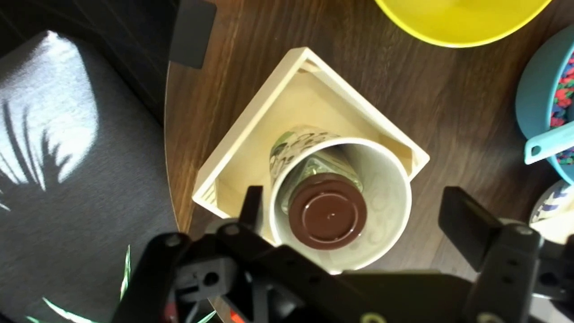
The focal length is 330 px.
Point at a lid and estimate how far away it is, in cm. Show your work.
Position in the image: (328, 209)
Edges: (289, 211), (366, 211)
Size in the image = 366 - 289 = 77 px
Actual size ~ 4.3 cm
Depth = focal length * actual size / size in the image = 330 * 4.3 / 77 = 18.4 cm
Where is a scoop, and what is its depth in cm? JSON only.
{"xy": [553, 141], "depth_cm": 26.3}
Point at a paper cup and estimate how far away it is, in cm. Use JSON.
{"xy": [375, 164], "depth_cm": 22.4}
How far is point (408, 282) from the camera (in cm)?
9.2
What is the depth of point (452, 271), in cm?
38.4
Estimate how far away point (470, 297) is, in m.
0.08
